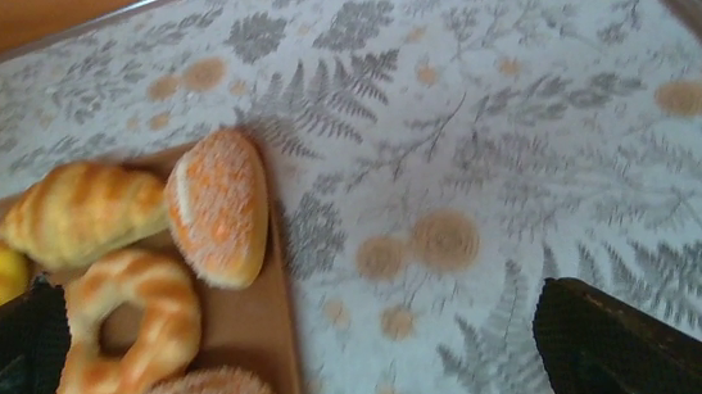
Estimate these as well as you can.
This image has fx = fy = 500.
1. If the two vertical halves of the frame changed places, would the round bun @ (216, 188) be found to the left of the centre line? Answer in JSON.
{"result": "no"}
2. Would turning the camera to the right make the round bun drift toward the edge of the frame? Answer in JSON.
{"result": "yes"}
